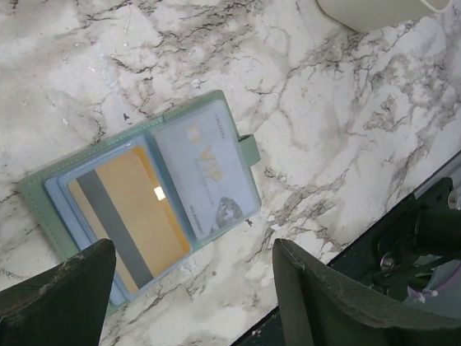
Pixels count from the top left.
When the striped gold card at pixel (x=118, y=193) is moved to the pale VIP card at pixel (x=197, y=140), does it go right or left in the photo?
Right
Relative to the photo, should the pale VIP card at pixel (x=197, y=140) be pushed down or up so it arrives at the striped gold card at pixel (x=118, y=193)?
Down
Quick check: is the striped gold card at pixel (x=118, y=193) too wide for fingers that open to 30 mm?
Yes
